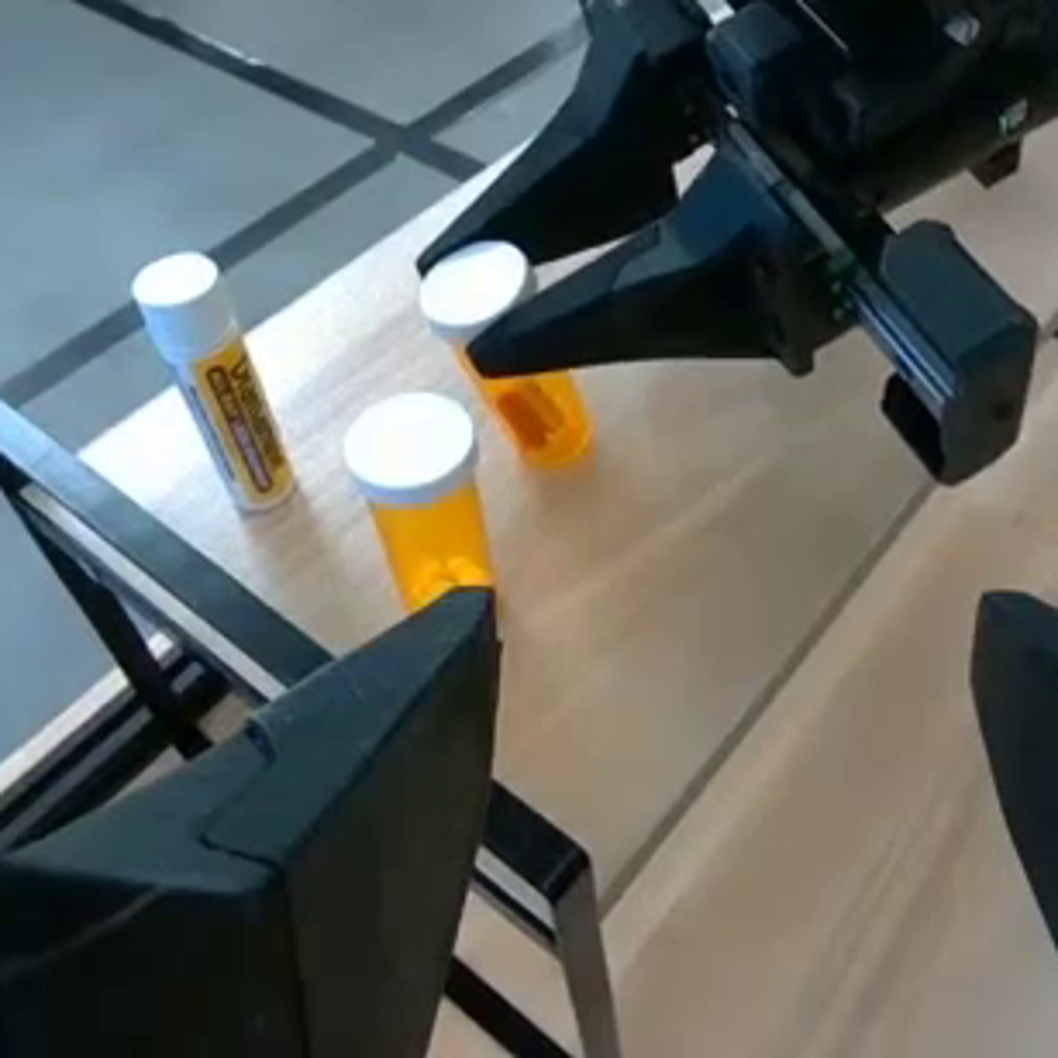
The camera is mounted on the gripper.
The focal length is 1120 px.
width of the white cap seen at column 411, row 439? ~2.7 cm
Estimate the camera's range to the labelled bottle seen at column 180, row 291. ~24.7 cm
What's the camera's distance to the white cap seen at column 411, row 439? ~22.8 cm
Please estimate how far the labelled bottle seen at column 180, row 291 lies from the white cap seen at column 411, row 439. ~6.8 cm
